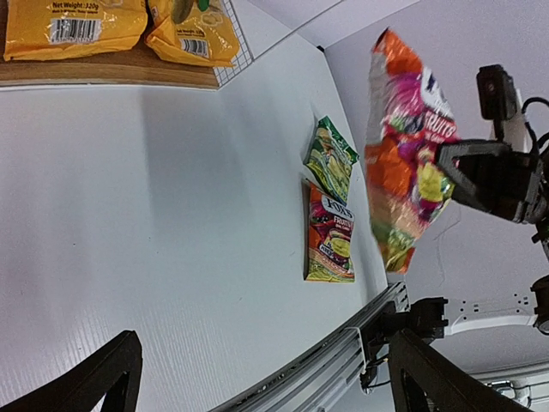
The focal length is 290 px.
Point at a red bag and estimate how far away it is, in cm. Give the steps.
Pixel: (331, 236)
Edges: (330, 280), (333, 199)
Size in pixels = √((333 − 330)² + (280 − 199)²) = 81 px
Real size ≈ 14.1 cm
Depth = focal length × real size ÷ size in pixels = 290 × 14.1 ÷ 81 = 50.5 cm
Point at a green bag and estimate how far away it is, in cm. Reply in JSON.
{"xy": [331, 160], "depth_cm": 56.1}
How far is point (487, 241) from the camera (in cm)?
56.7
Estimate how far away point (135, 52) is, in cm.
28.3
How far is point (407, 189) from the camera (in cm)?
16.7
